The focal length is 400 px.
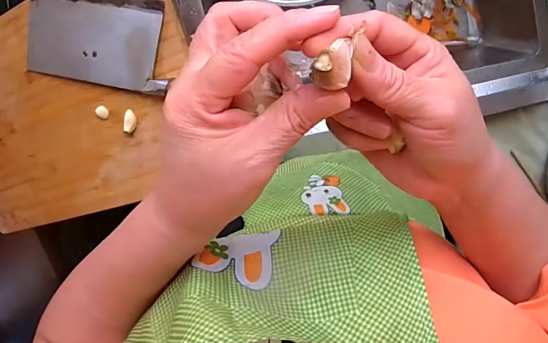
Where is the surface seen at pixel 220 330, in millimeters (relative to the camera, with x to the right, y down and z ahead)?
(-25, 77, 184)

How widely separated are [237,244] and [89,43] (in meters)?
0.322

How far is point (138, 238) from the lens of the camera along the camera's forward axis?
22.3cm

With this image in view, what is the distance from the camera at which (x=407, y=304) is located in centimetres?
22.5

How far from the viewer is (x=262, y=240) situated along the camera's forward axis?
285mm

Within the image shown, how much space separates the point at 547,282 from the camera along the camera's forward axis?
24.3cm

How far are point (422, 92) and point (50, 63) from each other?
0.466m

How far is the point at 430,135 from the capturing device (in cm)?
18.1

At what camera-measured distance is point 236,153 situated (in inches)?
7.11

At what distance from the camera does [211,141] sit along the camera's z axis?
178 millimetres

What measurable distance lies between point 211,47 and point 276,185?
0.238 metres

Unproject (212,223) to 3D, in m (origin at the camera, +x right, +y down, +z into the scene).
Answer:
(-0.031, 0.027, 0.202)

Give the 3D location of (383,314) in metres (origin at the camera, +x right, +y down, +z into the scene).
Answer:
(0.066, 0.085, 0.221)

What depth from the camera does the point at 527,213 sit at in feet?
0.763

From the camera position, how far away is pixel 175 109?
0.175 metres
